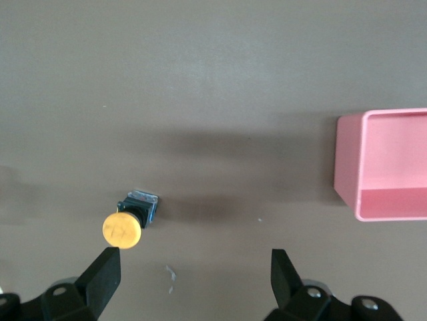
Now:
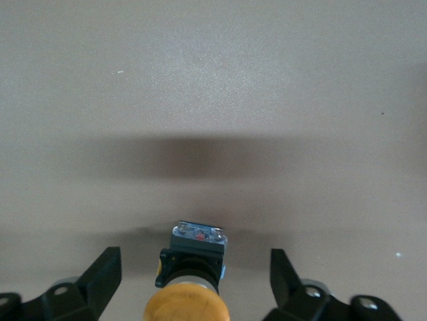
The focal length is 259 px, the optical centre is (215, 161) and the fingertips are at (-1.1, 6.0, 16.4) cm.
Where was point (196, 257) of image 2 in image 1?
[135, 207]
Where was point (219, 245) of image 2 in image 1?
[150, 203]
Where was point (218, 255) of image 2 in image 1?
[148, 207]
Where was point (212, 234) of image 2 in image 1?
[149, 198]
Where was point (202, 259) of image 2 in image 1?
[138, 208]
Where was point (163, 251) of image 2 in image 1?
[119, 202]
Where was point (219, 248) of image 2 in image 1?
[150, 205]
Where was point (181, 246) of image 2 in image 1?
[130, 202]
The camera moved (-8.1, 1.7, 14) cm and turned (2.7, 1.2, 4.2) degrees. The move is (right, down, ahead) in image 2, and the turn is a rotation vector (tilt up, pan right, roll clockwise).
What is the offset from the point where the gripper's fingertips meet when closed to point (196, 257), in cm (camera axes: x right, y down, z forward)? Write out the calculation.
Match in image 1: (135, 207)
Lens distortion: small
Without the rotation = (135, 207) rotated by (-2.7, -1.2, -4.2) degrees = (132, 226)
Disparity in x = 132 - 196 = -64 px
Pixels from centre = 132 - 215 = -83 px
Depth = (focal length × move right - pixels from centre × move ahead) / disparity = (259 × (-8.1) - (-83) × 14) / (-64) = (-2097.9 - (-1162)) / (-64) = -935.9 / (-64) = 14.6 cm
Right of the camera = (x - centre x) × depth / focal length = (196 - 215) × 14.6 / 259 = -1.1 cm
Down from the camera = (y - centre y) × depth / focal length = (257 - 161) × 14.6 / 259 = 5.4 cm
Offset = (right, down, depth) - fingertips = (-1.1, 5.4, 14.6) - (-1.1, 6.0, 16.4) = (0.0, -0.6, -1.8) cm
Would closing now pinch that exact spot? yes
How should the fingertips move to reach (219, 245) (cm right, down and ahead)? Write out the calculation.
Match in image 1: (150, 203)
Lens distortion: small
Without the rotation = (150, 203) rotated by (-2.7, -1.2, -4.2) degrees = (147, 221)
Disparity in x = 147 - 219 = -72 px
Pixels from centre = 147 - 215 = -68 px
Depth = (focal length × move right - pixels from centre × move ahead) / disparity = (259 × (-8.1) - (-68) × 14) / (-72) = (-2097.9 - (-952)) / (-72) = -1145.9 / (-72) = 15.9 cm
Right of the camera = (x - centre x) × depth / focal length = (219 - 215) × 15.9 / 259 = 0.2 cm
Down from the camera = (y - centre y) × depth / focal length = (245 - 161) × 15.9 / 259 = 5.2 cm
Offset = (right, down, depth) - fingertips = (0.2, 5.2, 15.9) - (-1.1, 6.0, 16.4) = (1.3, -0.8, -0.5) cm
Would closing now pinch that exact spot? yes
